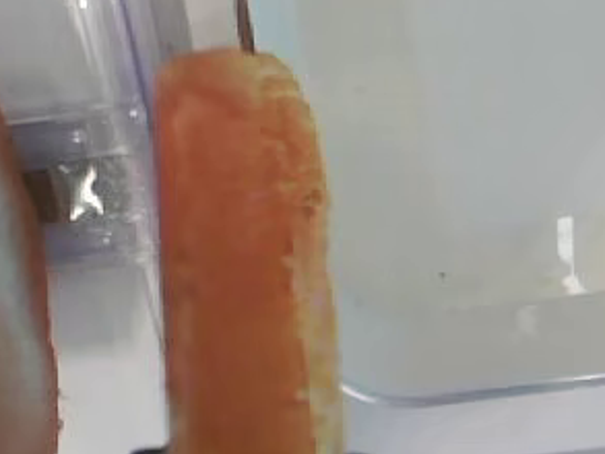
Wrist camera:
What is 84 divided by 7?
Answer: 84 divided by 7 is 12.
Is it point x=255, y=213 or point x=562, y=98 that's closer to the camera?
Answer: point x=255, y=213
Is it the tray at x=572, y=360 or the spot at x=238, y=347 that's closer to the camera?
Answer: spot at x=238, y=347
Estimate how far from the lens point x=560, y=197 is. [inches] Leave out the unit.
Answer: 9
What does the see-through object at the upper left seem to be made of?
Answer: It seems to be made of clear plastic.
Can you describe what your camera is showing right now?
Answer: A long orange-brown object with a rounded end and a paler right side fills the middle of the view, with clear plastic at the left, part of another rounded object at the left edge, and a pale, shallow container with rounded corners on the right.
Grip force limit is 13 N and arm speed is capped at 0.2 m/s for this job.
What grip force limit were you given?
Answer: 13 N.
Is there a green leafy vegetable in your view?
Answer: No, I don't see any green leafy vegetable.
